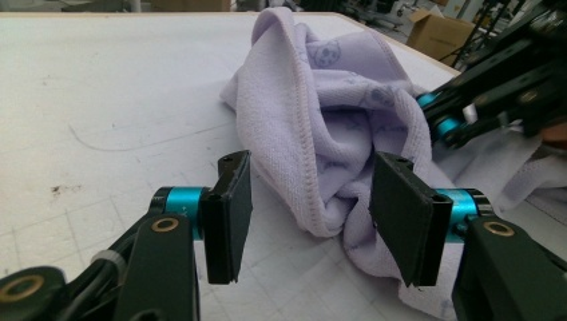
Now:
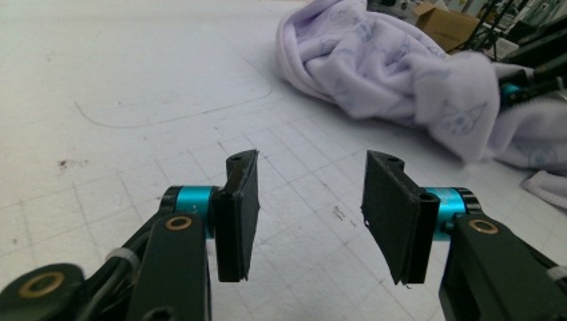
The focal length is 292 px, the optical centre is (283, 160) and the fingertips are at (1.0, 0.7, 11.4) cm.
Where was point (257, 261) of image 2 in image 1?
[249, 284]
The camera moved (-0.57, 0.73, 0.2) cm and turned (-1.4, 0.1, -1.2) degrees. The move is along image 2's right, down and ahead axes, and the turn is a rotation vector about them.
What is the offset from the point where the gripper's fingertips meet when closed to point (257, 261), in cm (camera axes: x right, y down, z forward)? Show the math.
Match in image 1: (249, 284)
Lens distortion: small
With the camera's turn undone = (249, 284) rotated by (1.4, -0.1, 1.2) degrees = (246, 275)
Shift in y = 275 - 261 = 14 px
Pixels from centre = 275 - 160 = 115 px
Depth = (focal length * move down - pixels from centre * move ahead) / shift = (292 * 0.73 - 115 * 0.2) / 14 = (213.16 - 23) / 14 = 190.16 / 14 = 13.6 cm
Right of the camera = (x - centre x) * depth / focal length = (257 - 283) * 13.6 / 292 = -1.2 cm
Down from the camera = (y - centre y) * depth / focal length = (261 - 160) * 13.6 / 292 = 4.7 cm
From the fingertips = (right, down, depth) - fingertips = (-1.2, 4.7, 13.6) - (1.0, 0.7, 11.4) = (-2.2, 4.0, 2.2) cm
Would closing now pinch that exact spot? no
